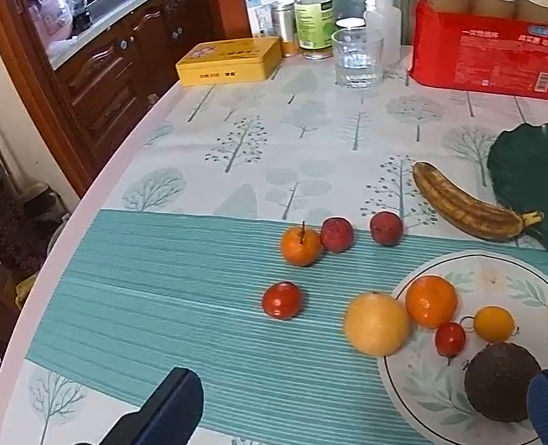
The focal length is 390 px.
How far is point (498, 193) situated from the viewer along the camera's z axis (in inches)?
14.56

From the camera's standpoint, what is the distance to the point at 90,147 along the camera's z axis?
55.04 inches

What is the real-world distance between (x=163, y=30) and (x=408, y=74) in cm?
154.9

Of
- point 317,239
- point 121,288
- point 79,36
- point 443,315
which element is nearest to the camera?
point 443,315

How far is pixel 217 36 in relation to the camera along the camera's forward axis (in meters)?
2.165

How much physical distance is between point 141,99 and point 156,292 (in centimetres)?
152.6

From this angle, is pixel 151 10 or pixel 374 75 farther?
pixel 151 10

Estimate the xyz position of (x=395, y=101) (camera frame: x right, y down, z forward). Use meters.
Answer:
(0.177, -0.188, 0.556)

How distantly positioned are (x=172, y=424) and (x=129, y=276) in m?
0.363

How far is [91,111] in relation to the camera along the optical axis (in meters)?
1.394

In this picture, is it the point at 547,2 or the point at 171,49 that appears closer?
the point at 547,2

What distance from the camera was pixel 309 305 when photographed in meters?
0.356

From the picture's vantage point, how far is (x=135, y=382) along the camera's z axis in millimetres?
339

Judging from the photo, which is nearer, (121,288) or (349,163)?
(121,288)

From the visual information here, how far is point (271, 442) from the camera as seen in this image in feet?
0.917

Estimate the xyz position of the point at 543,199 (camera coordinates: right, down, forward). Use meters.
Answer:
(0.307, -0.034, 0.373)

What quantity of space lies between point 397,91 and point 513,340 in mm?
430

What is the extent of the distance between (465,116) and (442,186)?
199 mm

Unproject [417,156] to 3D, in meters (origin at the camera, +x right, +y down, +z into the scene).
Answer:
(0.177, -0.086, 0.464)

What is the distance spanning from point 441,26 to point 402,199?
0.278m

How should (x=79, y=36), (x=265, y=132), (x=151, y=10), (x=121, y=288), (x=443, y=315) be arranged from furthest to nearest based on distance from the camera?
(x=151, y=10) → (x=79, y=36) → (x=265, y=132) → (x=121, y=288) → (x=443, y=315)

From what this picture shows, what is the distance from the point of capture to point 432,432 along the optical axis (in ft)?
0.835

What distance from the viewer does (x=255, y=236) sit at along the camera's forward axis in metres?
0.427
